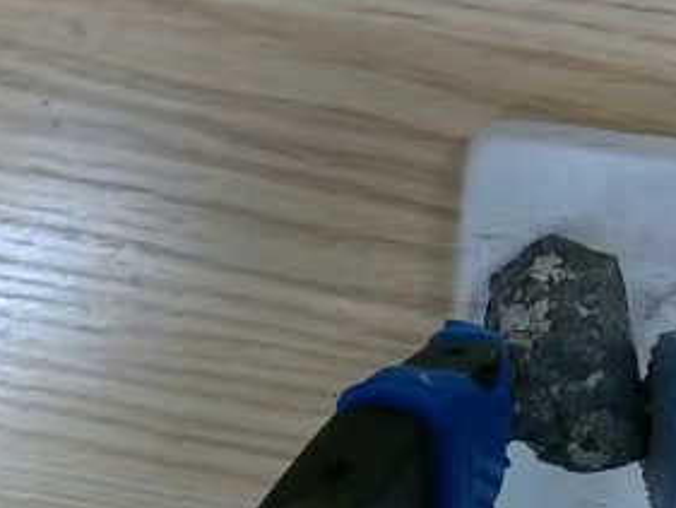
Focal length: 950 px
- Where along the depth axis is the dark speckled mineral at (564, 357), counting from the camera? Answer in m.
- Along the camera's viewing axis, the dark speckled mineral at (564, 357) is 0.134 m out.
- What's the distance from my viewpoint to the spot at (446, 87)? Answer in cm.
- From where the picture was taken, the spot at (446, 87) is about 13.2 cm away.
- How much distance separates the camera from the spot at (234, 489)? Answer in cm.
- Along the camera's viewing axis, the spot at (234, 489) is 16.8 cm out.
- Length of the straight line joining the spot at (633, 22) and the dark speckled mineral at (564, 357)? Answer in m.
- Taking depth into account, the spot at (633, 22) and the dark speckled mineral at (564, 357) are 0.046 m apart.
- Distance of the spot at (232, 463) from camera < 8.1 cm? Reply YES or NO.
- NO.
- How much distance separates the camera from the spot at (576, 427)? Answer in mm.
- From where the picture was taken, the spot at (576, 427) is about 134 mm away.
